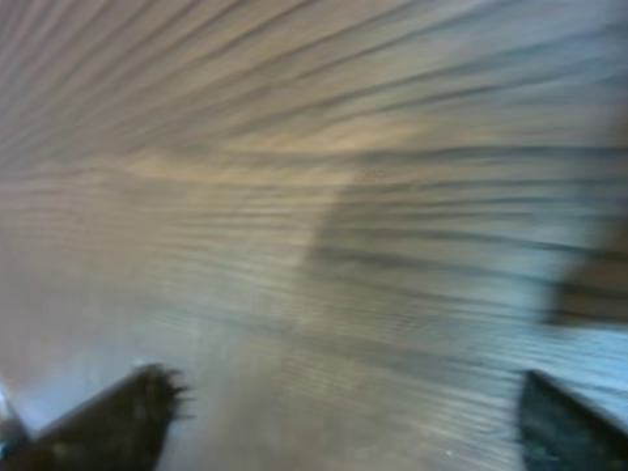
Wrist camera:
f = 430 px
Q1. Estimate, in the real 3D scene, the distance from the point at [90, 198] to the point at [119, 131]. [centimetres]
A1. It comes to 5.1cm.

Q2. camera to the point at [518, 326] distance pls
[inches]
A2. Depth: 4.1in.

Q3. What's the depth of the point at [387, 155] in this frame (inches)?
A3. 4.0in.

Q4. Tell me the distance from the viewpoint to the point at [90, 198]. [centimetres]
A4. It's 19.9cm away.

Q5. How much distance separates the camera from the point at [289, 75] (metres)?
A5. Its depth is about 0.108m.

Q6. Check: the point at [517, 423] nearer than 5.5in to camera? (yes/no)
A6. yes

